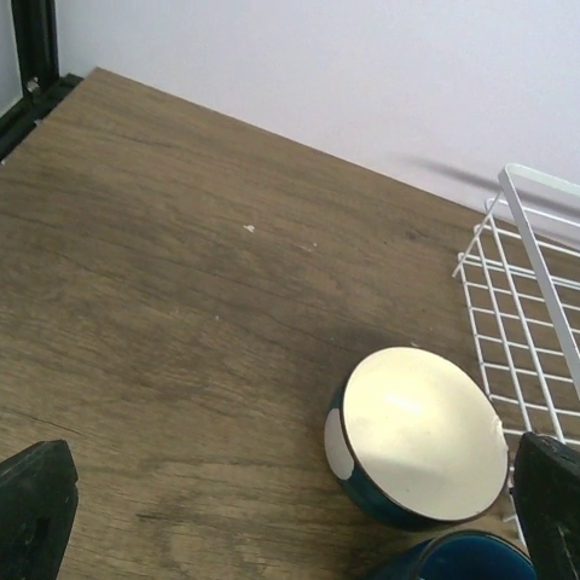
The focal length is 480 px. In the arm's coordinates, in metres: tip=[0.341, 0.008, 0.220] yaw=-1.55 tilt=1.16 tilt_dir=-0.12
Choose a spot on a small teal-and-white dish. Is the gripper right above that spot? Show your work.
Small teal-and-white dish: at (413, 435)
Where the gripper would land: below the picture
Gap right in the picture ≈ 0.152 m
Gap up in the picture ≈ 0.107 m
Picture right, in the arm's axes = (cos(yaw), sin(yaw)) = (cos(-1.55), sin(-1.55)) = (0.021, -1.000)
Picture up, in the arm's axes = (-sin(yaw), cos(yaw)) = (1.000, 0.021)
Move = gap right * picture right + gap up * picture up = 0.152 * (0.021, -1.000) + 0.107 * (1.000, 0.021) = (0.110, -0.150) m
Goal = tip + move = (0.341, 0.008) + (0.110, -0.150) = (0.451, -0.142) m
Length of the move = sqrt(0.110^2 + (-0.150)^2) = 0.186 m
Lined up (within 0.02 m)? 0.186 >= 0.02, so no
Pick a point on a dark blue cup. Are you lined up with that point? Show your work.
Dark blue cup: at (468, 555)
Where the gripper would land: below the picture
Gap right in the picture ≈ 0.139 m
Gap up in the picture ≈ 0.018 m
Picture right, in the arm's axes = (cos(yaw), sin(yaw)) = (cos(-1.55), sin(-1.55)) = (0.021, -1.000)
Picture up, in the arm's axes = (-sin(yaw), cos(yaw)) = (1.000, 0.021)
Move = gap right * picture right + gap up * picture up = 0.139 * (0.021, -1.000) + 0.018 * (1.000, 0.021) = (0.021, -0.139) m
Goal = tip + move = (0.341, 0.008) + (0.021, -0.139) = (0.362, -0.131) m
Length of the move = sqrt(0.021^2 + (-0.139)^2) = 0.141 m
Lined up (within 0.02 m)? 0.141 >= 0.02, so no
